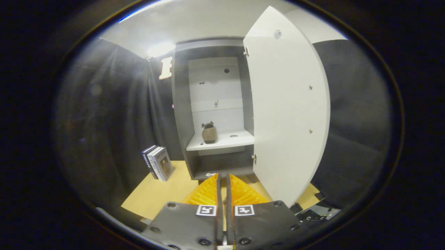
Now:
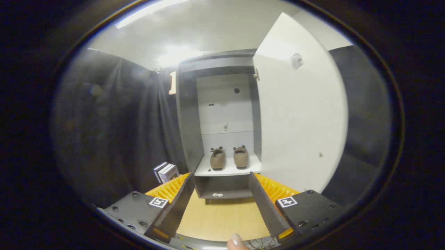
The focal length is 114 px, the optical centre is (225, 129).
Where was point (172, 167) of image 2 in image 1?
[161, 149]
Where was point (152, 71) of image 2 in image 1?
[143, 59]
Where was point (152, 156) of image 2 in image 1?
[141, 139]
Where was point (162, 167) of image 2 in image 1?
[152, 149]
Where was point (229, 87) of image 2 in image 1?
[219, 68]
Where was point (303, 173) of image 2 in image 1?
[301, 122]
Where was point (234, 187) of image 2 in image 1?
[227, 165]
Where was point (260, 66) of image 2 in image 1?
[249, 45]
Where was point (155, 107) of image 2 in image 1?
[145, 91]
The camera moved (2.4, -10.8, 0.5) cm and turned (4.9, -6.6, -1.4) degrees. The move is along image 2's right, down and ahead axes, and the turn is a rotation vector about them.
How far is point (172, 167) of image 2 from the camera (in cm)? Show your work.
Same point in image 1: (161, 149)
Lens distortion: too large to triangulate
Depth by eye ≈ 70.0 cm
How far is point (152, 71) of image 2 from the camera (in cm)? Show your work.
Same point in image 1: (143, 59)
Lens distortion: too large to triangulate
Depth by eye ≈ 84.2 cm
